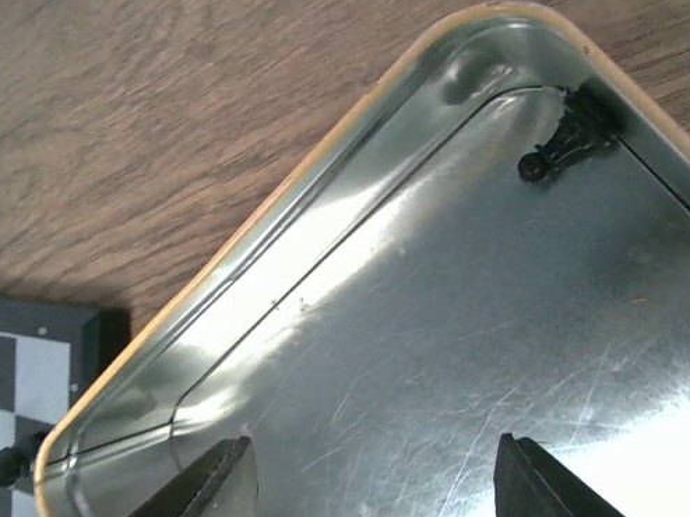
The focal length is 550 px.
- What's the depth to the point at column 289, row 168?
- 18.7 centimeters
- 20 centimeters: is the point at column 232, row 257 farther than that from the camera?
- no
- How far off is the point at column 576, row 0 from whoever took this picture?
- 14.6 centimeters
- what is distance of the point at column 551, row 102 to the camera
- 14.5 centimeters
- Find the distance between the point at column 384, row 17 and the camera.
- 17.2 centimeters
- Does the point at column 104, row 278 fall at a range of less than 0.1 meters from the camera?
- no
